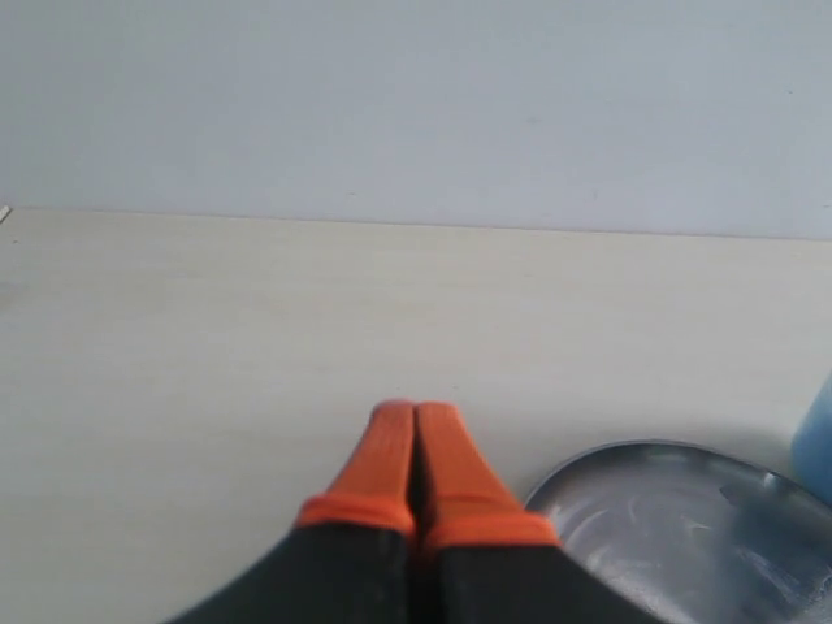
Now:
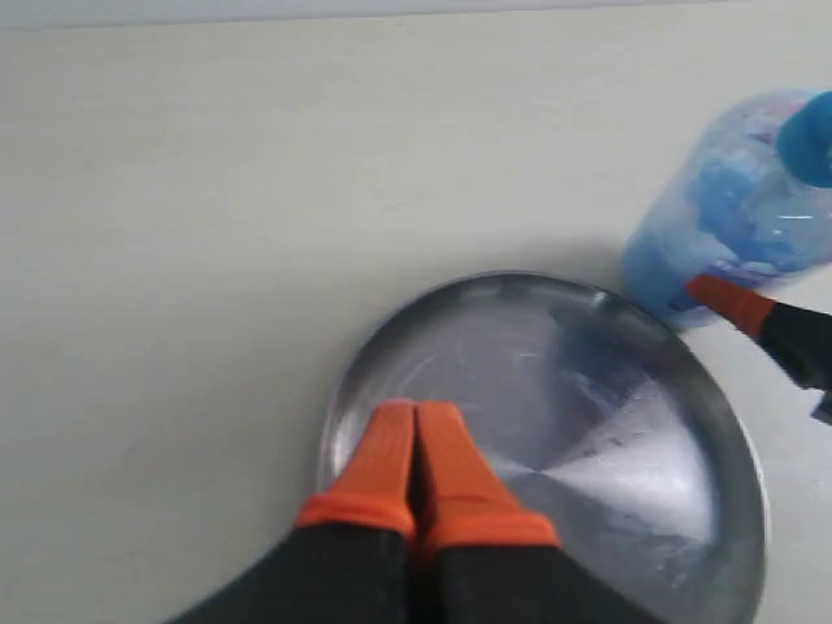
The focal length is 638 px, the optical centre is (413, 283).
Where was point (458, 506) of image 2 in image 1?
on the gripper
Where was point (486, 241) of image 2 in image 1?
[652, 416]
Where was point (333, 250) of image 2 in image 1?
[508, 404]
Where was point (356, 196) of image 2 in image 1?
[529, 363]
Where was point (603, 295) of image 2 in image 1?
[773, 477]
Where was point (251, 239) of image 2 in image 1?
[437, 386]
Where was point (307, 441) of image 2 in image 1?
hidden
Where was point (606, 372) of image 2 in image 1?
[784, 555]
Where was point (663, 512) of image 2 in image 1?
out of view
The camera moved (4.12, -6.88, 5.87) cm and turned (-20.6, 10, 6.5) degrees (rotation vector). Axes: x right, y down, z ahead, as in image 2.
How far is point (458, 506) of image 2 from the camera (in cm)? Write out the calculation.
In image 1: it moves with the camera, so can't triangulate
Depth by eye ≈ 8.2 cm
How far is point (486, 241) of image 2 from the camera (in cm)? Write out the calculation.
In image 1: (652, 416)
Lens distortion: small
Corrected for the turn = (652, 416) rotated by (20.6, -10, -6.5) degrees = (530, 163)
Disparity in y = 163 - 241 = -78 px
Pixels from centre = 163 - 283 = -120 px
Depth = (focal length · move down - pixels from centre · move ahead) / disparity = (638 · (-6.88) - (-120) · 5.87) / (-78) = (-4389.44 - (-704.4)) / (-78) = -3685.04 / (-78) = 47.2 cm
